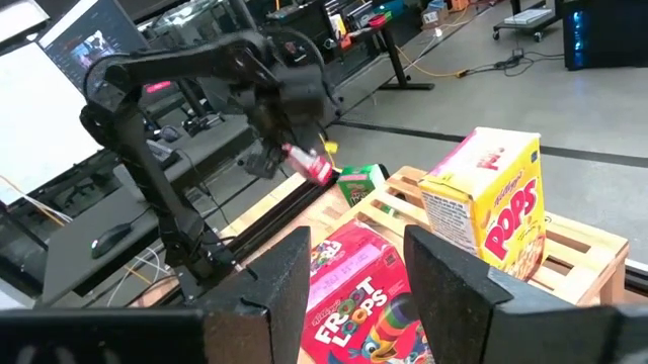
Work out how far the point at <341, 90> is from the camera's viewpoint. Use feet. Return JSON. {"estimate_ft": 13.6}
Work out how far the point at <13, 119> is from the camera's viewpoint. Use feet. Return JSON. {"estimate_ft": 9.3}
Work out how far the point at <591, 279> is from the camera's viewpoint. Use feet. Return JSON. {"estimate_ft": 0.8}
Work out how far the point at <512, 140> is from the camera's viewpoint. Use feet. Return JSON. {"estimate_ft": 0.7}
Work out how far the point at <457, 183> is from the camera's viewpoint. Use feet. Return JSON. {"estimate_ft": 0.6}
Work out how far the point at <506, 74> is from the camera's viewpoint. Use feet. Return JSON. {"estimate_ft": 9.2}
